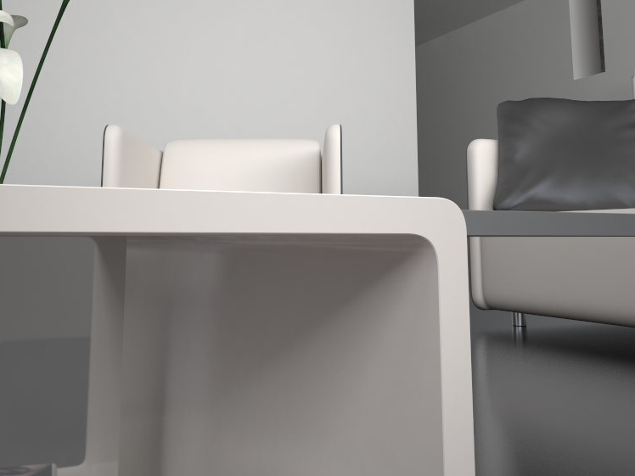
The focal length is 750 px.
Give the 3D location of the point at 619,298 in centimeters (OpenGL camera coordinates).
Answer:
(84, -16, -216)

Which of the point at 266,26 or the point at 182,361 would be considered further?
the point at 266,26

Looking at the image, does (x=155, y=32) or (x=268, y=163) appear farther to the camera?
(x=155, y=32)

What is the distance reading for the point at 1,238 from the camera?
1.93ft

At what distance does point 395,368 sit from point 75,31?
4.14 meters

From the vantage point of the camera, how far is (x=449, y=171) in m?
7.09

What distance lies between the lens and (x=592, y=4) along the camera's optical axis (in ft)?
18.7

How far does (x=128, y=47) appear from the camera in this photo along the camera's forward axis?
13.7 ft

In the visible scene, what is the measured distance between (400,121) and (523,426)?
3.83 meters

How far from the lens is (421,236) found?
1.04 ft

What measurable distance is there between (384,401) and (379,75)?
15.4 ft

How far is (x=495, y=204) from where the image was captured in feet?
8.60

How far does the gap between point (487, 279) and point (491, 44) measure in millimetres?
4331

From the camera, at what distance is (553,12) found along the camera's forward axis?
5.76 metres

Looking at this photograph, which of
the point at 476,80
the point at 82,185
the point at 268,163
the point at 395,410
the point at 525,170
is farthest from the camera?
the point at 476,80

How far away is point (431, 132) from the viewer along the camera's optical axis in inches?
289

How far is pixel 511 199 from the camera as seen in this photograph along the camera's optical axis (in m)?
2.60

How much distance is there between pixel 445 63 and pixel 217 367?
22.6 ft

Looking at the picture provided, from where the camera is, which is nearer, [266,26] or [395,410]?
[395,410]

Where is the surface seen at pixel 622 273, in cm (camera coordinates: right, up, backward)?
(85, -9, -215)

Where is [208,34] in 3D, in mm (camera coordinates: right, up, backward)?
(-660, 1223, -4383)

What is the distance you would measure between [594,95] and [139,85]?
3.28 meters

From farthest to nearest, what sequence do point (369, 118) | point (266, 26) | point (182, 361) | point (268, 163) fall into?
point (369, 118)
point (266, 26)
point (268, 163)
point (182, 361)
